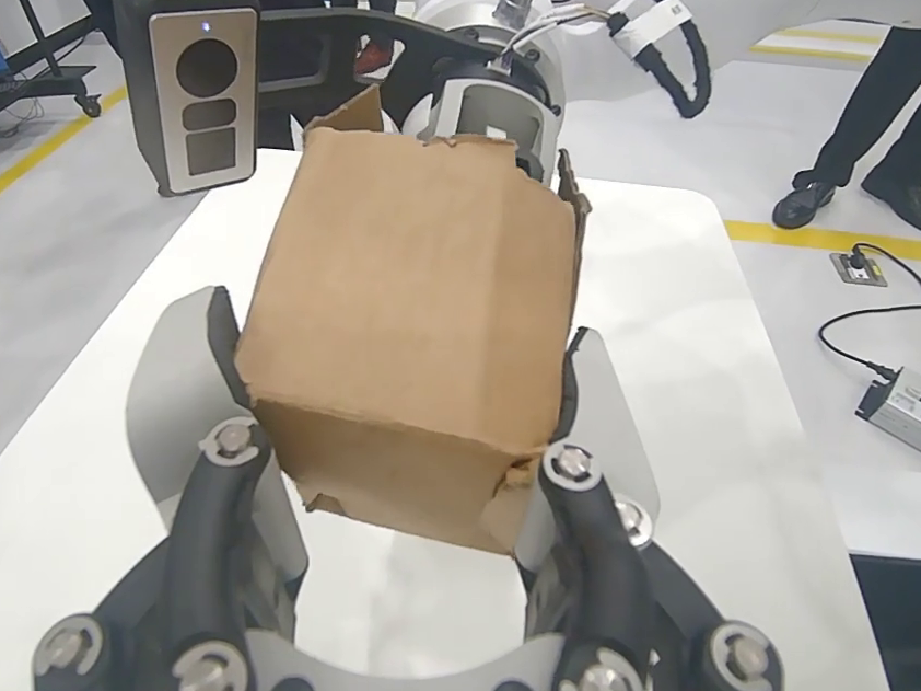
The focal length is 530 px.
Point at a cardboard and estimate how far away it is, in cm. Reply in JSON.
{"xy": [405, 337], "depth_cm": 11.1}
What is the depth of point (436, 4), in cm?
21.2
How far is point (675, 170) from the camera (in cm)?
177.7
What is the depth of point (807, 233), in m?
1.502
